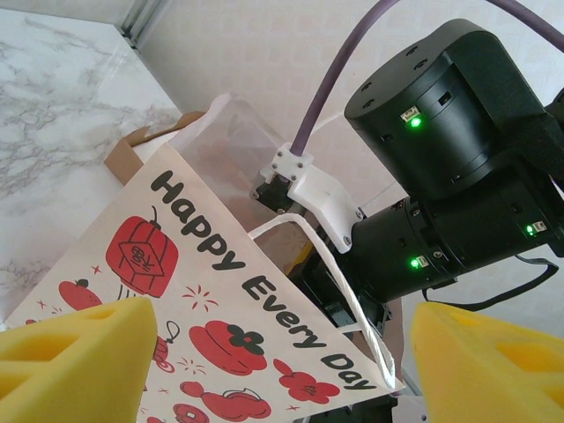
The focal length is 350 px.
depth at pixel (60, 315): 0.27 m
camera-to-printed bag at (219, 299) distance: 0.21 m
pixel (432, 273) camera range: 0.20 m
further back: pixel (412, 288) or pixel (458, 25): Pixel (412, 288)
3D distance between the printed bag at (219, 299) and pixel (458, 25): 0.19 m
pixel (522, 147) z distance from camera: 0.16 m
